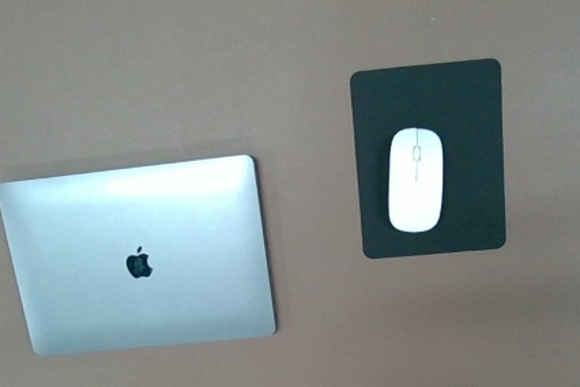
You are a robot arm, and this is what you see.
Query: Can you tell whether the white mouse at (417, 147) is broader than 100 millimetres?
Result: No
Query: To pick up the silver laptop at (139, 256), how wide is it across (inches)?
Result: Roughly 8.3 inches
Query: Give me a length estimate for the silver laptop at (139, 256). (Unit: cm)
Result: Roughly 30.6 centimetres
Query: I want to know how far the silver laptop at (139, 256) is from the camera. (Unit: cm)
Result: Roughly 62.2 centimetres
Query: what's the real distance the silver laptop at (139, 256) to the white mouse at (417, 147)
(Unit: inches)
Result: Roughly 13.5 inches
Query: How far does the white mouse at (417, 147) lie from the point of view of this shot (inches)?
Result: Roughly 22.5 inches
